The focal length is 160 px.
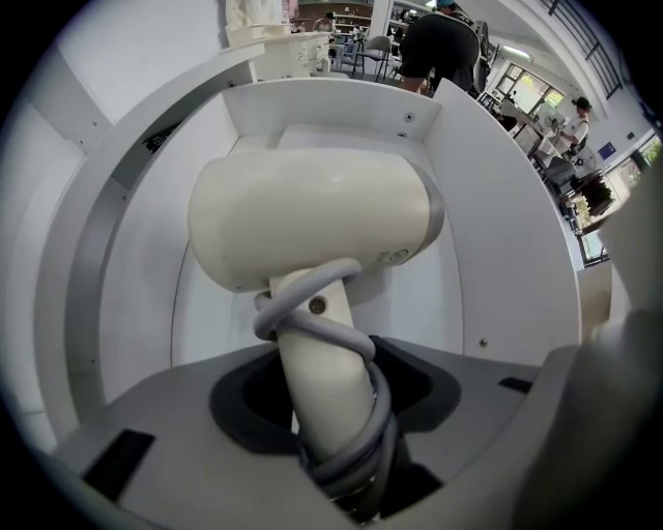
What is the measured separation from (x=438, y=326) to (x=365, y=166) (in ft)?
0.48

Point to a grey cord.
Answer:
(347, 341)

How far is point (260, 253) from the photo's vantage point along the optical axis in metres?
0.07

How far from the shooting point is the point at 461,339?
122 mm

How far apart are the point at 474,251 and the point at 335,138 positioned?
0.22 metres

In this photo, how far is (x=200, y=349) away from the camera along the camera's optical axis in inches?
4.18

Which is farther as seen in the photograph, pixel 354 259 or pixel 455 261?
pixel 455 261

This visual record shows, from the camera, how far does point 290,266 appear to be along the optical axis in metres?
0.07

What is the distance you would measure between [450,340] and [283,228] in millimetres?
170

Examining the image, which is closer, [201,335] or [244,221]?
[244,221]

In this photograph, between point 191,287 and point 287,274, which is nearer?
point 287,274

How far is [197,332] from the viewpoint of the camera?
110 mm

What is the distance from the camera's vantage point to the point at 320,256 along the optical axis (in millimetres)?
70

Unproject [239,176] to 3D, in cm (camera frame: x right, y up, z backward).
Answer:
(-4.0, 3.7, -5.5)

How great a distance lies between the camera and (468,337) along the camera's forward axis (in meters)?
0.12

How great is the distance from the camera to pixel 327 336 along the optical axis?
0.06m

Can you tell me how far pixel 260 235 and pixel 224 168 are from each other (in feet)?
0.12

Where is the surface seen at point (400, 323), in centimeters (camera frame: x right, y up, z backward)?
(5.6, -5.2, -12.4)
